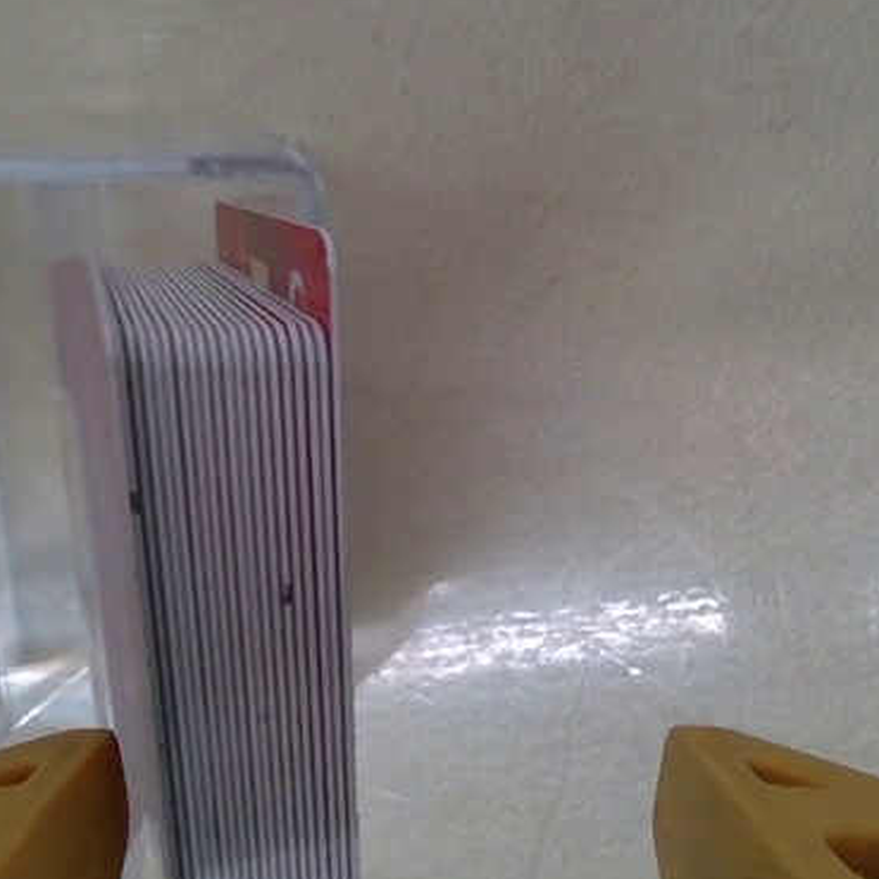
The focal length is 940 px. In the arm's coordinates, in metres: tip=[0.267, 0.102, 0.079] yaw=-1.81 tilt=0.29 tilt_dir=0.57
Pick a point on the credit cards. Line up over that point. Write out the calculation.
Credit cards: pixel (239, 651)
Spot straight below the gripper: (391, 771)
Error right in the image ≈ -0.011 m
Error up in the image ≈ 0.018 m
Image right, in the arm's axes = (cos(yaw), sin(yaw)) = (cos(-1.81), sin(-1.81)) = (-0.237, -0.972)
Image up, in the arm's axes = (-sin(yaw), cos(yaw)) = (0.972, -0.237)
Move = error right × image right + error up × image up = -0.011 × (-0.237, -0.972) + 0.018 × (0.972, -0.237) = (0.020, 0.006) m
Target = tip + move = (0.267, 0.102) + (0.020, 0.006) = (0.287, 0.108) m
Distance to move = √(0.020² + 0.006²) = 0.021 m
Already lined up (within 0.02 m)? 0.021 ≥ 0.02, so no
